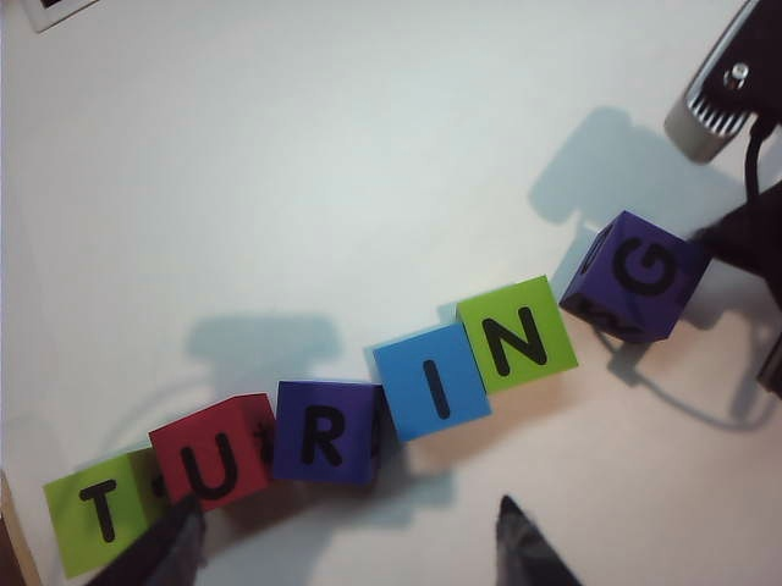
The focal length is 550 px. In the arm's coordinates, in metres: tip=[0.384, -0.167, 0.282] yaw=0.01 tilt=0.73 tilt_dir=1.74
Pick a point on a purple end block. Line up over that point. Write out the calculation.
Purple end block: at (635, 275)
Where the gripper would land: (439, 445)
Offset right in the picture ≈ 0.103 m
Offset up in the picture ≈ 0.090 m
Picture right, in the arm's axes = (cos(yaw), sin(yaw)) = (cos(0.01), sin(0.01)) = (1.000, 0.010)
Picture up, in the arm's axes = (-sin(yaw), cos(yaw)) = (-0.010, 1.000)
Move = offset right × picture right + offset up × picture up = 0.103 × (1.000, 0.010) + 0.090 × (-0.010, 1.000) = (0.102, 0.091) m
New position = tip + move = (0.384, -0.167) + (0.102, 0.091) = (0.486, -0.076) m
Distance to move = √(0.102² + 0.091²) = 0.137 m
Lined up before moving (within 0.02 m)? 0.137 ≥ 0.02, so no
